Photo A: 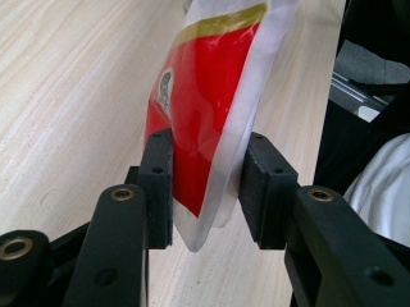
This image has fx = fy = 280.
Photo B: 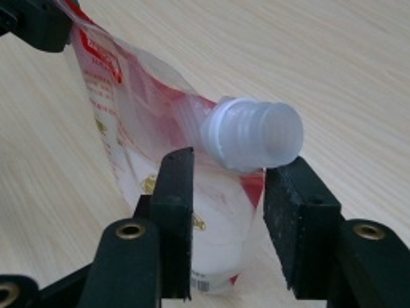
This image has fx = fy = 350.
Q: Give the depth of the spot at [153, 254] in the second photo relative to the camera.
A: 2.5 inches
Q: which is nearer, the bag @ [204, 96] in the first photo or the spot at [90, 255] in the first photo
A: the spot at [90, 255] in the first photo
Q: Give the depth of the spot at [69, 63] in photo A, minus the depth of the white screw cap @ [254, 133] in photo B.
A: 5.3 inches
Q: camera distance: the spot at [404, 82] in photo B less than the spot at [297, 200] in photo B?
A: nope
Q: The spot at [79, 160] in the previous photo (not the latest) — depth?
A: 7.4 inches
